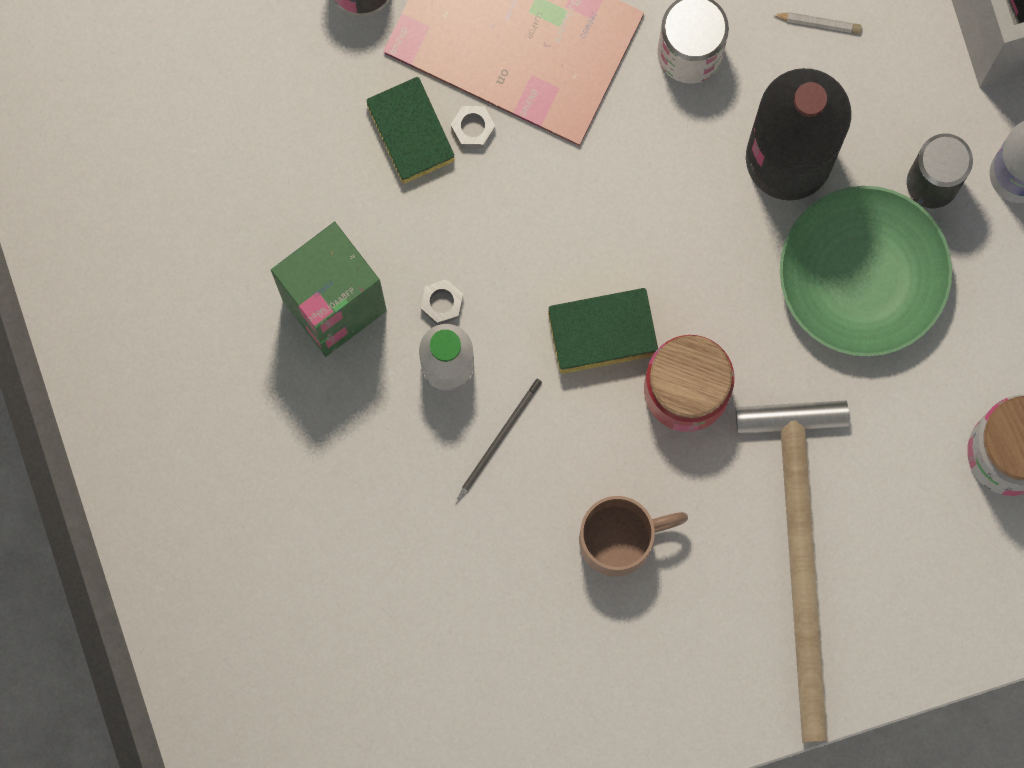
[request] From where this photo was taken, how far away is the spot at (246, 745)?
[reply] 13.6 ft
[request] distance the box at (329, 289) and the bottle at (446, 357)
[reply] 0.5 ft
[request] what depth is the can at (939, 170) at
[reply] 13.4 ft
